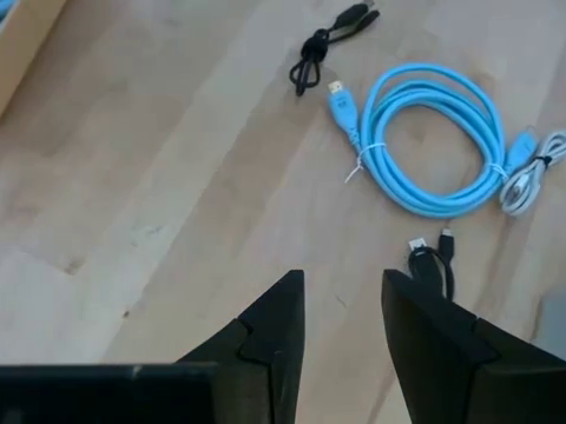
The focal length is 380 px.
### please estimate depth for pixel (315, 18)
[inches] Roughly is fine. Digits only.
14

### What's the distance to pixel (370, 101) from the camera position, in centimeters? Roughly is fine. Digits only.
31

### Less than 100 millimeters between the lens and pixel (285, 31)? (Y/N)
N

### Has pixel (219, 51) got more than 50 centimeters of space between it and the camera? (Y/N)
N

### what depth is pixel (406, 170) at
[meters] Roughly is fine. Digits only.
0.32

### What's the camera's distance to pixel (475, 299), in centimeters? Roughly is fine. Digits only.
30

